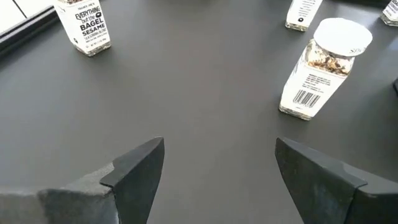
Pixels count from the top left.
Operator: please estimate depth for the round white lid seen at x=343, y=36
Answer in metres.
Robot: roughly 0.179 m
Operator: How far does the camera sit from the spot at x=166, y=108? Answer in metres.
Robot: roughly 0.245 m
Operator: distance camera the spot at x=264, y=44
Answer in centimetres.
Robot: roughly 34.4 cm
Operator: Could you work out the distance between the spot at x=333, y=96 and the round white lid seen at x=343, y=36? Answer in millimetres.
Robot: roughly 126 mm
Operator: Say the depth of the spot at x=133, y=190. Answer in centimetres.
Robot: roughly 7.2 cm
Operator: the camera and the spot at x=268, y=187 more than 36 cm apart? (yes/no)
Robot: no
